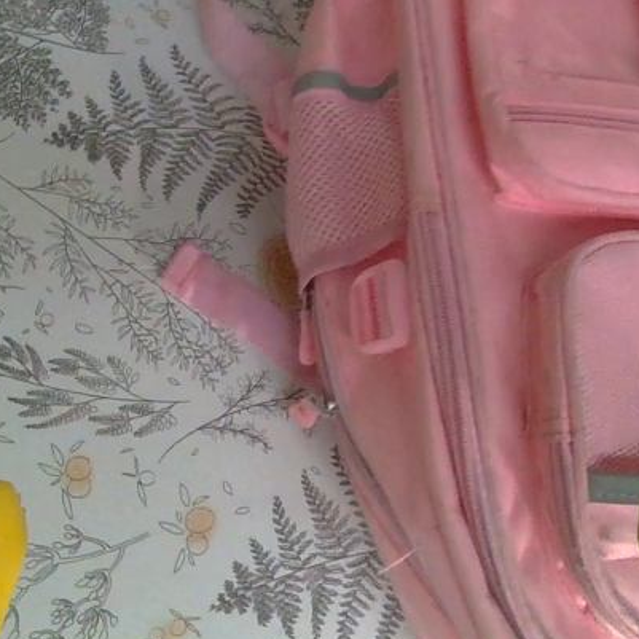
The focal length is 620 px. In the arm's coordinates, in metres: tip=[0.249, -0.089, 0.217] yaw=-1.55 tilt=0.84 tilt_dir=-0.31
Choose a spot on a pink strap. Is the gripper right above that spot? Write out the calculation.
Pink strap: pixel (195, 278)
Where the gripper would land: (175, 496)
Gap right in the image ≈ 0.003 m
Gap up in the image ≈ 0.102 m
Image right, in the arm's axes = (cos(yaw), sin(yaw)) = (cos(-1.55), sin(-1.55)) = (0.021, -1.000)
Image up, in the arm's axes = (-sin(yaw), cos(yaw)) = (1.000, 0.021)
Move = gap right × image right + gap up × image up = 0.003 × (0.021, -1.000) + 0.102 × (1.000, 0.021) = (0.102, -0.001) m
New position = tip + move = (0.249, -0.089) + (0.102, -0.001) = (0.351, -0.090) m
Distance to move = √(0.102² + (-0.001)²) = 0.102 m
Lined up (within 0.02 m)? 0.102 ≥ 0.02, so no
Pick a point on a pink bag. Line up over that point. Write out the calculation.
Pink bag: pixel (548, 129)
Where the gripper would land: (175, 496)
Gap right in the image ≈ 0.116 m
Gap up in the image ≈ 0.130 m
Image right, in the arm's axes = (cos(yaw), sin(yaw)) = (cos(-1.55), sin(-1.55)) = (0.021, -1.000)
Image up, in the arm's axes = (-sin(yaw), cos(yaw)) = (1.000, 0.021)
Move = gap right × image right + gap up × image up = 0.116 × (0.021, -1.000) + 0.130 × (1.000, 0.021) = (0.132, -0.113) m
New position = tip + move = (0.249, -0.089) + (0.132, -0.113) = (0.381, -0.202) m
Distance to move = √(0.132² + (-0.113)²) = 0.174 m
Lined up before moving (within 0.02 m)? 0.174 ≥ 0.02, so no
